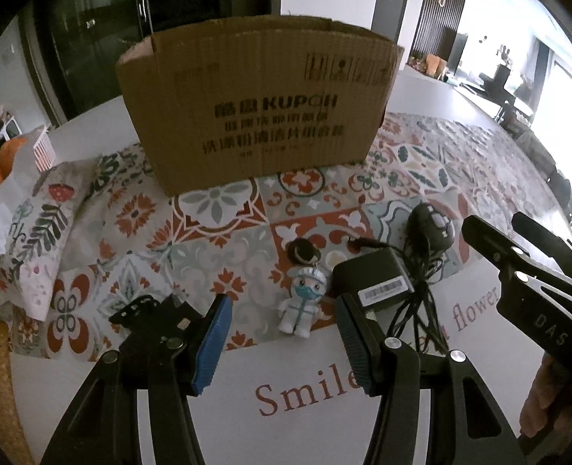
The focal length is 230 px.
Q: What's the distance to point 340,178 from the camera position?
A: 245 millimeters.
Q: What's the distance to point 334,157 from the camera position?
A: 240 millimeters.
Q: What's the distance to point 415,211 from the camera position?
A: 201 millimeters.
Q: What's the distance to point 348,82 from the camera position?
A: 160 millimeters.
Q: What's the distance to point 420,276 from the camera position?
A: 170 millimeters.
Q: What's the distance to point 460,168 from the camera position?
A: 284 millimeters.
